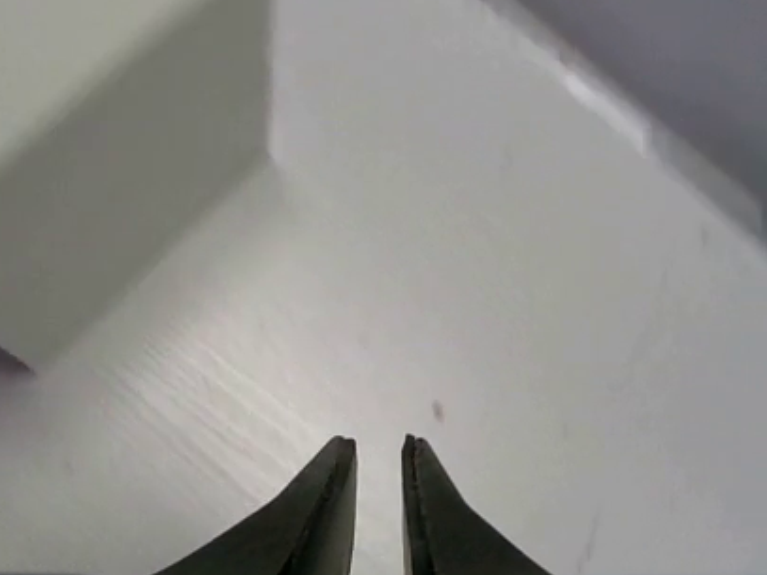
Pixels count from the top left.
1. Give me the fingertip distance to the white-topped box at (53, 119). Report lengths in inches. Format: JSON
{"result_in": 6.4}
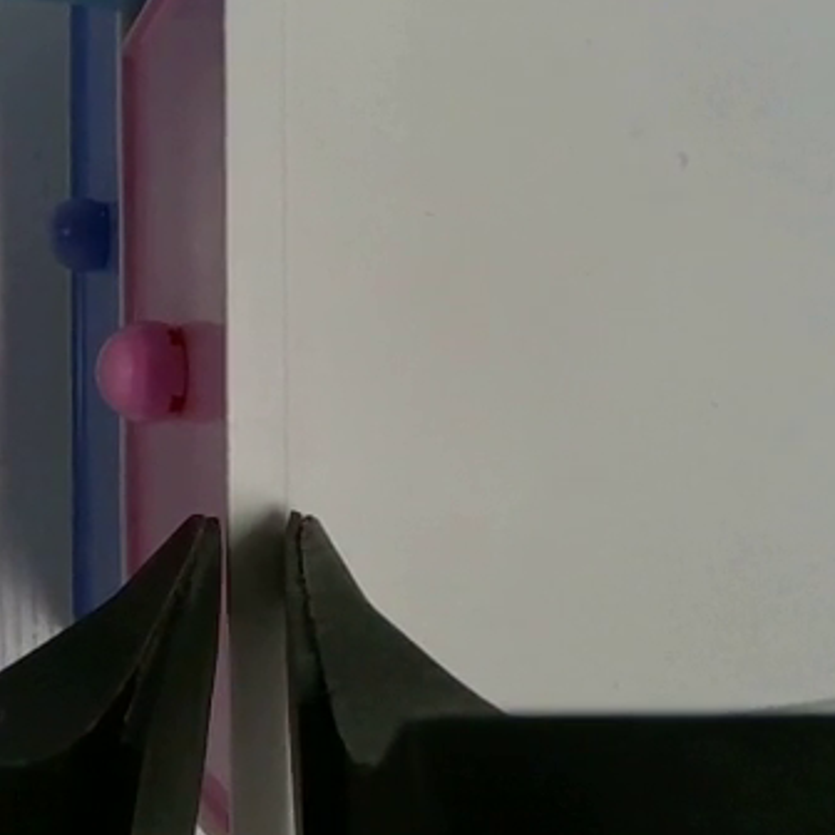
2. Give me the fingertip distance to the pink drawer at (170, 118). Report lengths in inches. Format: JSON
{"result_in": 3.0}
